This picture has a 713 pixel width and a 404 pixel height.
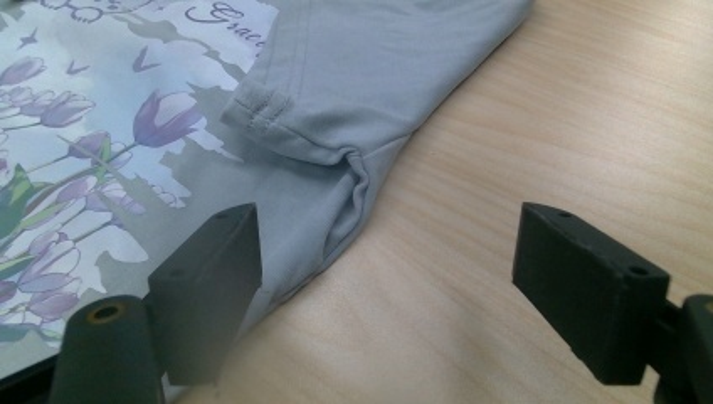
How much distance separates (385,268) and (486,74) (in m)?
0.13

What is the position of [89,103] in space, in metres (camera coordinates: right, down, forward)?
(-0.132, -0.049, 0.180)

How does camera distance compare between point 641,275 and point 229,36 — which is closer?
point 641,275

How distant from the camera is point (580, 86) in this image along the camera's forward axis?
190mm

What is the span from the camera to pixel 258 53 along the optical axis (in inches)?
8.03

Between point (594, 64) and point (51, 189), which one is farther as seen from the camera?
point (594, 64)

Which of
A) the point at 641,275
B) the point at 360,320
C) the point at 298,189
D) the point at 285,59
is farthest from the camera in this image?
the point at 285,59

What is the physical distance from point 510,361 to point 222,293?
93 mm

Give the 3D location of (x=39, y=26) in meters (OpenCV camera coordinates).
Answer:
(-0.185, -0.102, 0.213)

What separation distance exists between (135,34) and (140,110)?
5.4 cm

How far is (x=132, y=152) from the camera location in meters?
0.16

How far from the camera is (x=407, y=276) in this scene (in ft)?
0.43

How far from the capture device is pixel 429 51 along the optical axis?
19.2 cm

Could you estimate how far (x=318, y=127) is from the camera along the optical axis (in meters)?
0.14

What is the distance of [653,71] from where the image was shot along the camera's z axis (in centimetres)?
19.7

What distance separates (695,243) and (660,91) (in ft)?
0.30

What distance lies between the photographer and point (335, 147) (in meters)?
0.14

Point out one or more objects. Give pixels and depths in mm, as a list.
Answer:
- underarm [362,180]: 139 mm
